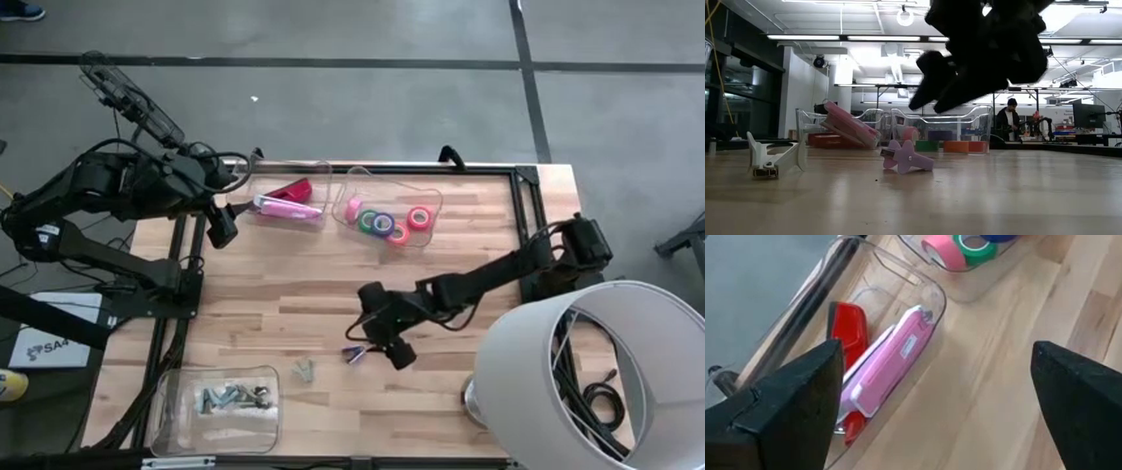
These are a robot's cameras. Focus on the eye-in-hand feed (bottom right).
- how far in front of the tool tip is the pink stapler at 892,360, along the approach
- 25.3 centimetres
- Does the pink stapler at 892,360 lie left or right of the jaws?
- left
